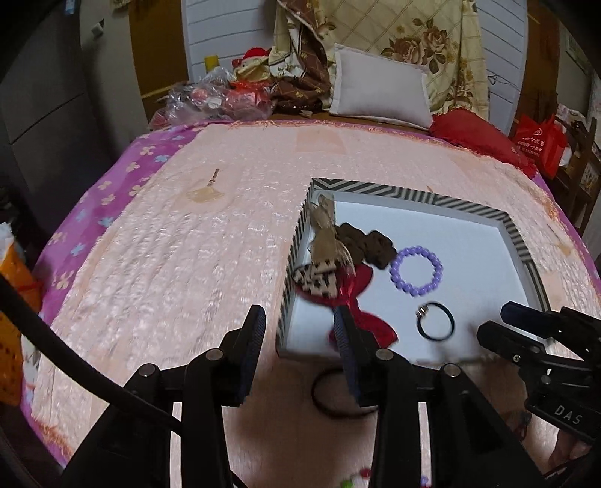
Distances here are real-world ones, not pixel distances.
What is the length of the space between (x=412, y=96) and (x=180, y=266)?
942 mm

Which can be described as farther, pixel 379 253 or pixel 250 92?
pixel 250 92

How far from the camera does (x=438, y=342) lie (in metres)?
0.183

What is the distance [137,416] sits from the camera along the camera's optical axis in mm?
44

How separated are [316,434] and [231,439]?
0.229 ft

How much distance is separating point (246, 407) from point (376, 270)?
0.187m

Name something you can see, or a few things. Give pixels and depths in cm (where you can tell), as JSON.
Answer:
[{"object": "bed", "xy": [168, 244], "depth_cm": 27.5}, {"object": "red bag", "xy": [539, 143]}]

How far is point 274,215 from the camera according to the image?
1.002 ft

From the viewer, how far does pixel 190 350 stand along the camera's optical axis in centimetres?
18.6

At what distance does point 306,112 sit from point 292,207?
0.594 metres

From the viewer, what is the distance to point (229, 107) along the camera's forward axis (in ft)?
2.185

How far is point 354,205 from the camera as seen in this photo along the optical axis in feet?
1.014

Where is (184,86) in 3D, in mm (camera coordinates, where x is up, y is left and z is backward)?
(588, 412, -586)

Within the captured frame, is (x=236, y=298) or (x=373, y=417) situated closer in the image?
(x=373, y=417)

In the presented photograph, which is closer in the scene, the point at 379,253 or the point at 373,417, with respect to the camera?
the point at 373,417

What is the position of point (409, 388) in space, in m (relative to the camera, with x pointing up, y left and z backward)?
(-0.042, -0.034, -0.057)

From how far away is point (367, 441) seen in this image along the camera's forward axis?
13.3 cm

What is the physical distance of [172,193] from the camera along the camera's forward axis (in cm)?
35.0
